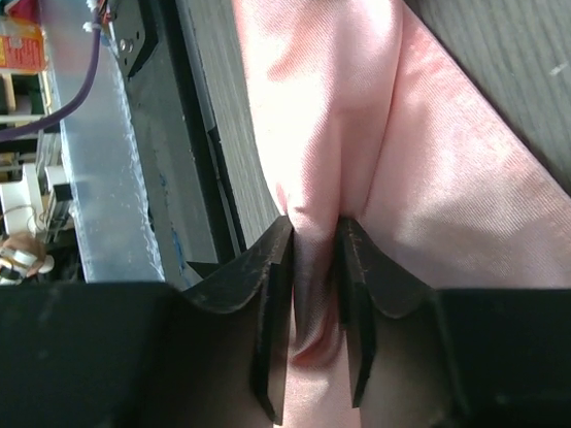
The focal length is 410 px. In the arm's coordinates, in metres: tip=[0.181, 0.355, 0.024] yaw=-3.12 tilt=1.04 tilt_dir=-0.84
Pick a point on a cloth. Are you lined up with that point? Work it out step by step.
Cloth: at (376, 133)
Spot straight below the gripper: (341, 223)
Gap right in the picture ≈ 0.025 m
Gap up in the picture ≈ 0.035 m
Picture right, in the arm's axes = (cos(yaw), sin(yaw)) = (cos(-3.12), sin(-3.12)) = (-1.000, -0.022)
Picture up, in the arm's axes = (-sin(yaw), cos(yaw)) = (0.022, -1.000)
Move = gap right × picture right + gap up × picture up = 0.025 × (-1.000, -0.022) + 0.035 × (0.022, -1.000) = (-0.024, -0.036) m
Goal = tip + move = (0.181, 0.355) + (-0.024, -0.036) = (0.157, 0.319) m
Length of the move = √((-0.024)² + (-0.036)²) = 0.043 m
Lined up (within 0.02 m)? 0.043 ≥ 0.02, so no
